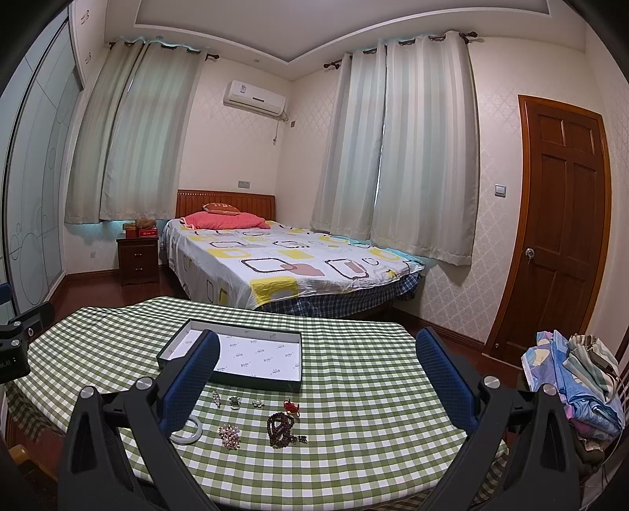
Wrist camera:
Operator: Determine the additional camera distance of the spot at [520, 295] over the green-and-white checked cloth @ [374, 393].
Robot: about 0.78 m
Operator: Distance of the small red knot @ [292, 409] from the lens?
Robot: about 0.39 m
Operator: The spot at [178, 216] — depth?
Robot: about 2.36 m
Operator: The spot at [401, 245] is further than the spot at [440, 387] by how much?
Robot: about 1.79 m
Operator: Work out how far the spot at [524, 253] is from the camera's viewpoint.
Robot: about 1.22 m
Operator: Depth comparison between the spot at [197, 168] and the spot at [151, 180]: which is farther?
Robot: the spot at [197, 168]
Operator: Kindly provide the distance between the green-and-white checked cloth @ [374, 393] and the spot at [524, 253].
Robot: about 1.56 m
